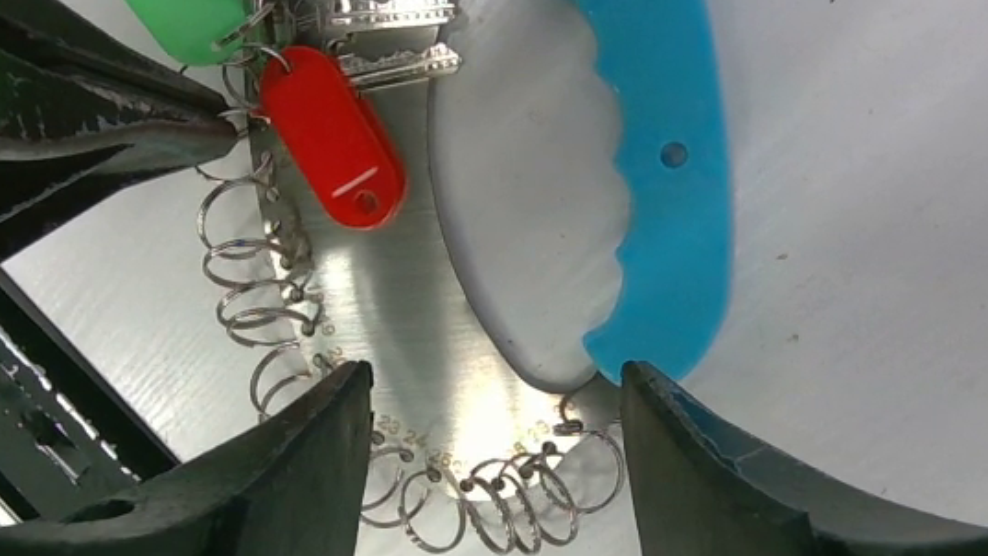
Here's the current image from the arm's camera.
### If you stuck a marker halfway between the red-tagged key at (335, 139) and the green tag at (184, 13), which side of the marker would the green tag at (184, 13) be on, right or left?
left

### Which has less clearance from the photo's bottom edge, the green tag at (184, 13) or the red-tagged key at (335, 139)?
the red-tagged key

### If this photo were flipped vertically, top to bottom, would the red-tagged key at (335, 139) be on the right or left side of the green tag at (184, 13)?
right

